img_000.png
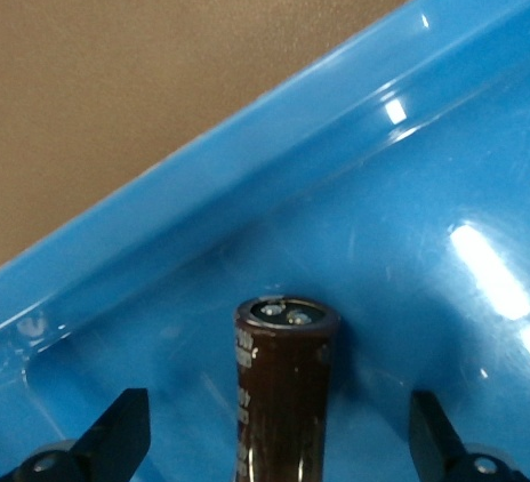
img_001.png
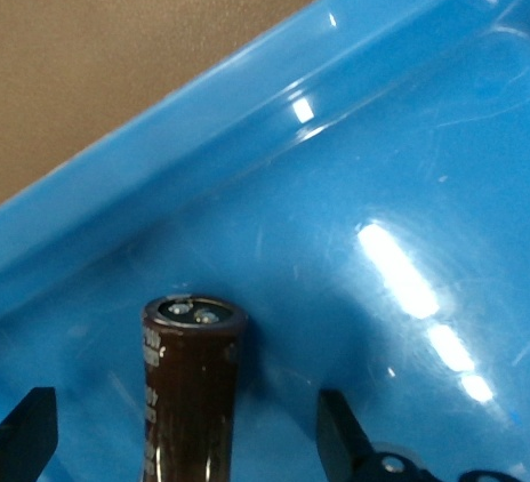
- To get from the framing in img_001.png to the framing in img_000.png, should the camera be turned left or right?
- left
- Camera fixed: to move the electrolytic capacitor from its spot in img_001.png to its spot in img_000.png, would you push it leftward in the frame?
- no
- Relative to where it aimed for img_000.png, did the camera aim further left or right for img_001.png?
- right
